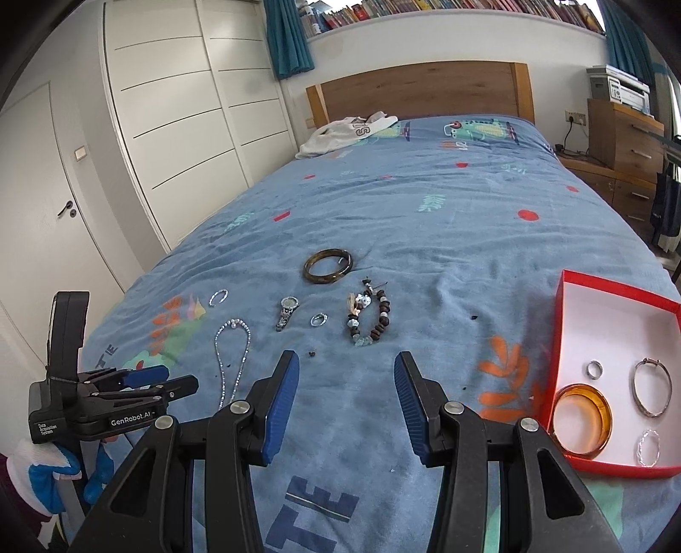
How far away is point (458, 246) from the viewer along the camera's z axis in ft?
1.191

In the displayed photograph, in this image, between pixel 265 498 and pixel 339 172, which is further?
pixel 339 172

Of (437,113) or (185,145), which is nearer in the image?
(185,145)

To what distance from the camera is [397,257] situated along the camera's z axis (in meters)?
0.371

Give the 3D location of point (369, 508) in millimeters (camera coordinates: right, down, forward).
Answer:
(17, 164, 145)

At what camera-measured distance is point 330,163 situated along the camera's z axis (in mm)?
1051

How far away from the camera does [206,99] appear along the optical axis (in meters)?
1.083

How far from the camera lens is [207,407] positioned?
0.251 meters

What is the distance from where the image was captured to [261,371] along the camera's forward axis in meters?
0.278

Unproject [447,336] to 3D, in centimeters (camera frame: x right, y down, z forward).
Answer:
(10.1, 4.7, 24.6)

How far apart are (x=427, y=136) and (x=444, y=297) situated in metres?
1.173

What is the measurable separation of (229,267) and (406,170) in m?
0.578

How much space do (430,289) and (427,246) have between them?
0.100 metres

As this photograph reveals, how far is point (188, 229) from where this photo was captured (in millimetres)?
1190

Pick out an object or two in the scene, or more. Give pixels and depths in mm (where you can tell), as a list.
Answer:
- amber bangle (581,419)
- wooden dresser (626,141)
- white garment (349,132): 1291 mm
- red box (570,298): 223 mm
- beaded bracelet (368,317)

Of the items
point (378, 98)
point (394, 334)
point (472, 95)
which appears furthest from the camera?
point (378, 98)

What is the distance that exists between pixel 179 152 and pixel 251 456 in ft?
4.954

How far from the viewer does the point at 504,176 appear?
58.0 centimetres
